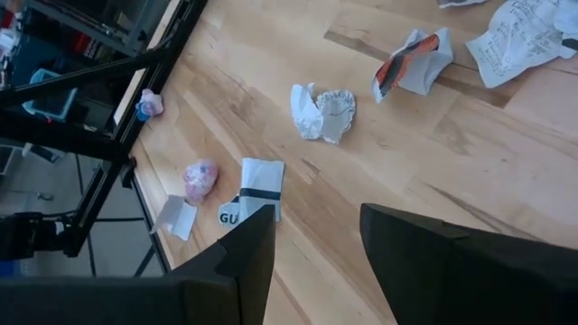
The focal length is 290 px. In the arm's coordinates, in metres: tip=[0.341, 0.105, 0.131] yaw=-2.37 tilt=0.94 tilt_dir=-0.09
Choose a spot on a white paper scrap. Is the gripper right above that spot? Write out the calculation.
White paper scrap: pixel (177, 216)
Spot straight below the gripper: (435, 234)
Error right in the image ≈ -0.332 m
Error up in the image ≈ 0.039 m
Image right, in the arm's axes = (cos(yaw), sin(yaw)) = (cos(-2.37), sin(-2.37)) = (-0.717, -0.697)
Image up, in the arm's axes = (-sin(yaw), cos(yaw)) = (0.697, -0.717)
Move = error right * image right + error up * image up = -0.332 * (-0.717, -0.697) + 0.039 * (0.697, -0.717) = (0.265, 0.203) m
Target = tip + move = (0.341, 0.105) + (0.265, 0.203) = (0.606, 0.308) m
Length of the move = sqrt(0.265^2 + 0.203^2) = 0.334 m
Lined up (within 0.02 m)? 0.334 >= 0.02, so no
